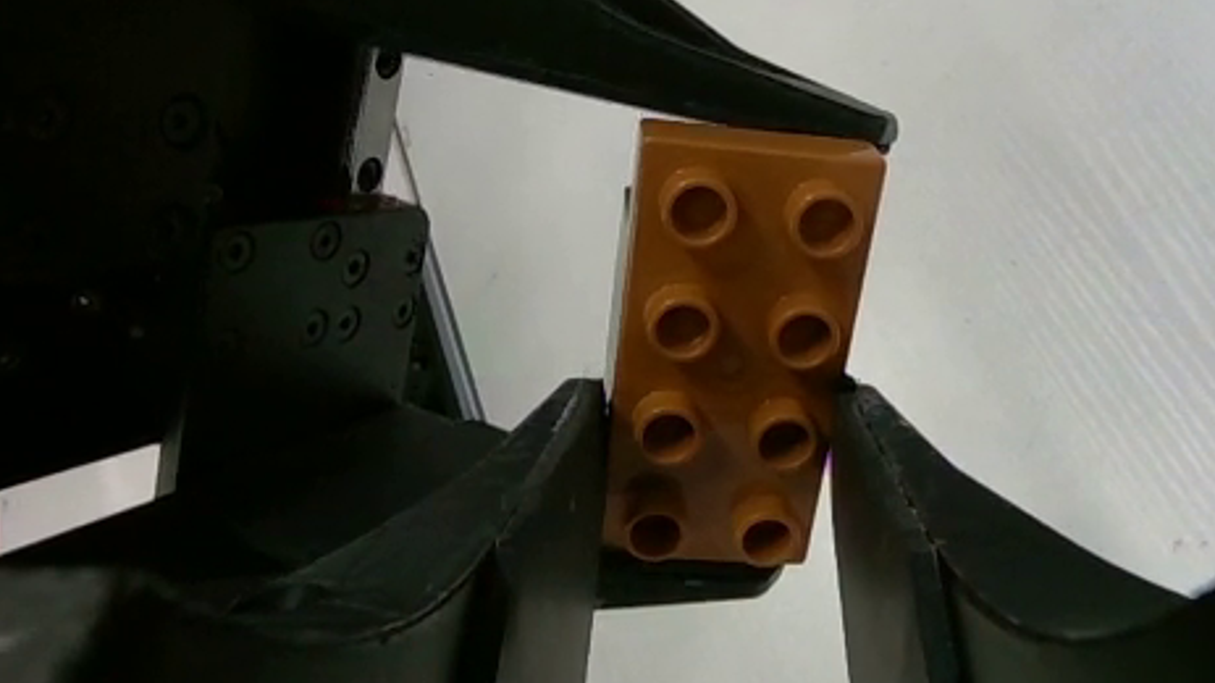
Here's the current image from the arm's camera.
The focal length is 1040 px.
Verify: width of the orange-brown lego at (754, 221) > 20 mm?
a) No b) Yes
b) Yes
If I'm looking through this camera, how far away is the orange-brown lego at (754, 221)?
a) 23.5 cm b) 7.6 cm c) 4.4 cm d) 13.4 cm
d) 13.4 cm
